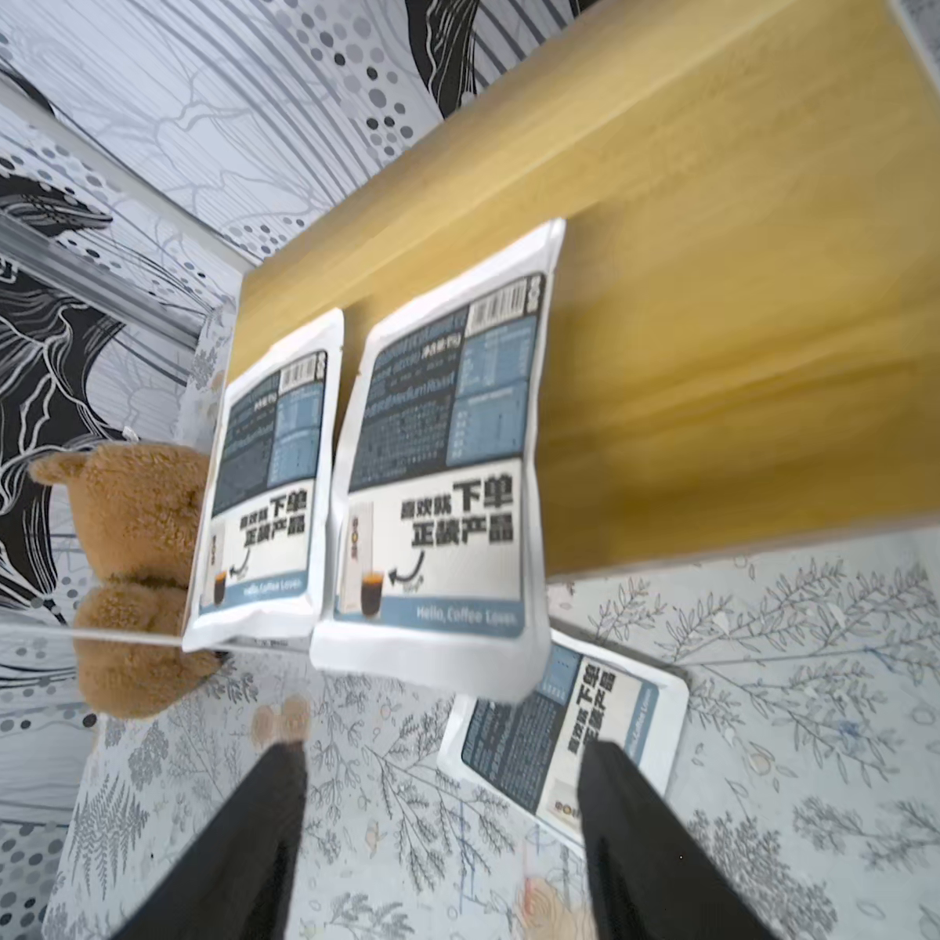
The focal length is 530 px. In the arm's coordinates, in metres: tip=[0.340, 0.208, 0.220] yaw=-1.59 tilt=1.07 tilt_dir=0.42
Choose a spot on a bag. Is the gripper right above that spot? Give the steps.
Bag: pixel (435, 618)
Going straight down, the gripper lands at: (718, 761)
Error right in the picture ≈ -0.024 m
Error up in the picture ≈ 0.033 m
Picture right, in the arm's axes = (cos(yaw), sin(yaw)) = (cos(-1.59), sin(-1.59)) = (-0.019, -1.000)
Picture up, in the arm's axes = (-sin(yaw), cos(yaw)) = (1.000, -0.019)
Move = error right · picture right + error up · picture up = -0.024 · (-0.019, -1.000) + 0.033 · (1.000, -0.019) = (0.033, 0.023) m
Goal = tip + move = (0.340, 0.208) + (0.033, 0.023) = (0.373, 0.231) m
Length of the move = √(0.033² + 0.023²) = 0.040 m
Lined up (within 0.02 m)? 0.040 ≥ 0.02, so no
